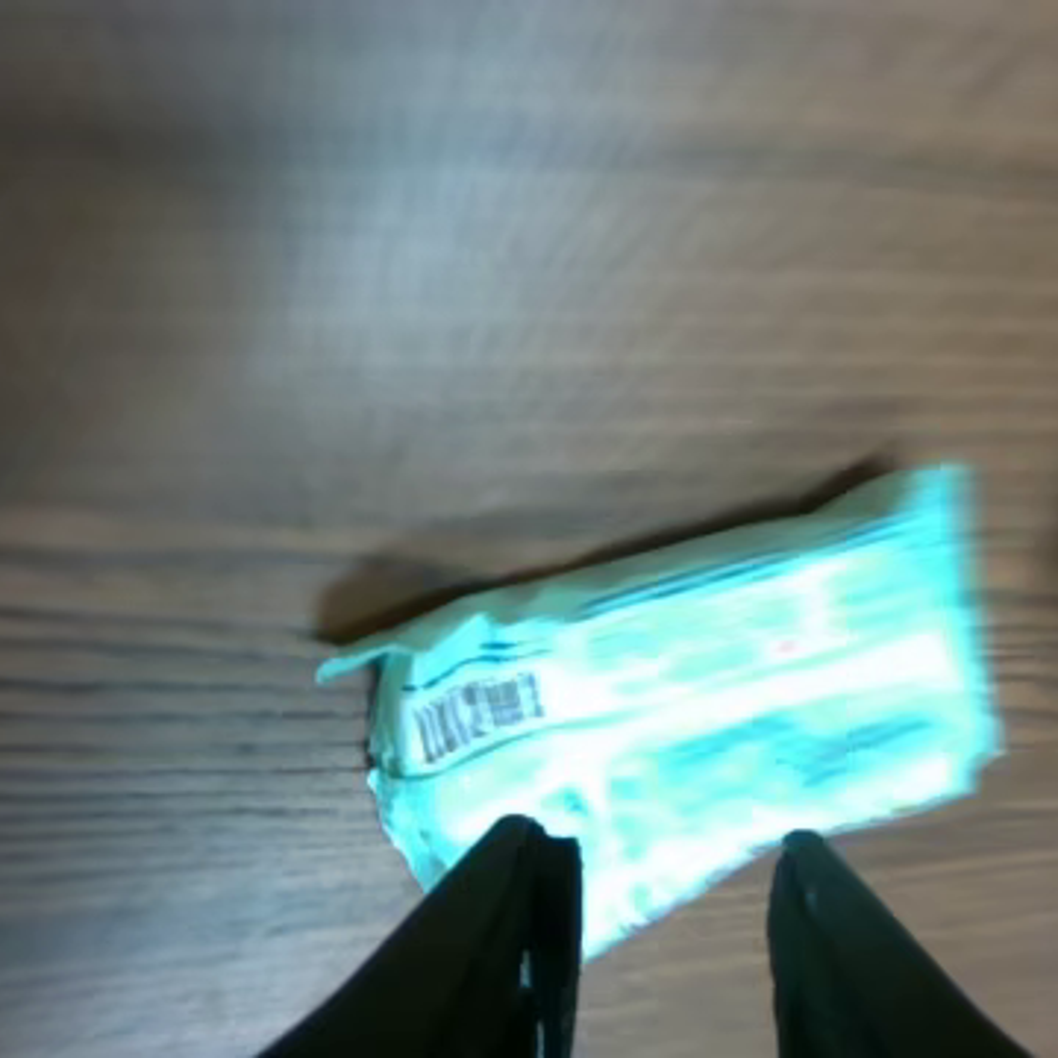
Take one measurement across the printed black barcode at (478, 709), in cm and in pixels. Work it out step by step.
Actual size ~ 2.2 cm
Edge pixels: (421, 734), (537, 684)
Size in the image = sqrt((537 - 421)**2 + (734 - 684)**2) = 126 px
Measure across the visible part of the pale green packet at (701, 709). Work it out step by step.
Actual size ~ 6.3 cm
Edge pixels: (636, 556), (760, 849)
Size in the image = sqrt((760 - 636)**2 + (849 - 556)**2) = 318 px
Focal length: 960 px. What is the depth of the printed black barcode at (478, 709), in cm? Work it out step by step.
Depth = focal length * actual size / size in the image = 960 * 2.2 / 126 = 16.8 cm
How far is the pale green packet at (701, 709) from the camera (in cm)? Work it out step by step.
Depth = focal length * actual size / size in the image = 960 * 6.3 / 318 = 19.0 cm
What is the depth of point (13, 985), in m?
0.17
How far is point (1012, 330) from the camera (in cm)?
21.5
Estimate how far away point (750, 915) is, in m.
0.23
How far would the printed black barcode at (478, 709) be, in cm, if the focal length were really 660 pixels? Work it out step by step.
Depth = focal length * actual size / size in the image = 660 * 2.2 / 126 = 11.5 cm
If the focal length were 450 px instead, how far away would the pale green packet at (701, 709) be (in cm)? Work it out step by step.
Depth = focal length * actual size / size in the image = 450 * 6.3 / 318 = 8.9 cm
